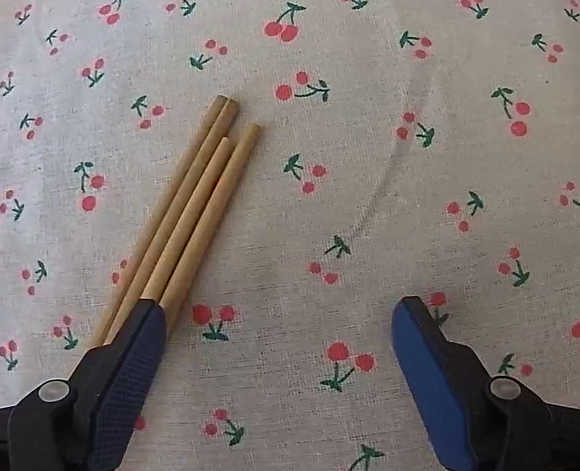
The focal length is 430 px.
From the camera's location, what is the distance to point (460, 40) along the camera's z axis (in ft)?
0.444

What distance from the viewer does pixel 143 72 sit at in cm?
14.5

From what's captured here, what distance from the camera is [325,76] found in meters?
0.138

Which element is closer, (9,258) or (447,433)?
(447,433)

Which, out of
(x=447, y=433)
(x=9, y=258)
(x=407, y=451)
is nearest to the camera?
(x=447, y=433)

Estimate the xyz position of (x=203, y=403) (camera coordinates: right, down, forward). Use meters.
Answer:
(-0.027, 0.053, 0.127)

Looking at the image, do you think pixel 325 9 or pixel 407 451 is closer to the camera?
pixel 407 451

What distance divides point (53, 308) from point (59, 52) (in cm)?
10.4

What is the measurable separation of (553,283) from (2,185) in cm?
20.4

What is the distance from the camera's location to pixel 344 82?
137 millimetres

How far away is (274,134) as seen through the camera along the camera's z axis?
0.137m

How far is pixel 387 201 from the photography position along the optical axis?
0.429 ft

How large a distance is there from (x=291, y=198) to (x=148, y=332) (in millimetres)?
59

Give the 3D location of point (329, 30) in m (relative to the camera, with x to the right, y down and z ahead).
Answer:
(0.014, -0.073, 0.141)

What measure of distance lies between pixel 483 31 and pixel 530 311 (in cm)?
10.1

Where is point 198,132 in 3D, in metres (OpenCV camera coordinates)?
(-0.030, -0.034, 0.137)

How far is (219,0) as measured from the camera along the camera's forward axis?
0.479ft

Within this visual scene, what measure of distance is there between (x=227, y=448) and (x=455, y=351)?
0.077m

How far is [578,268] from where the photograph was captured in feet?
0.391

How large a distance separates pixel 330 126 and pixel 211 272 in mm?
60

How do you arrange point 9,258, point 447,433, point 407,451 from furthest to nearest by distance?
1. point 9,258
2. point 407,451
3. point 447,433

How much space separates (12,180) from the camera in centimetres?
14.3
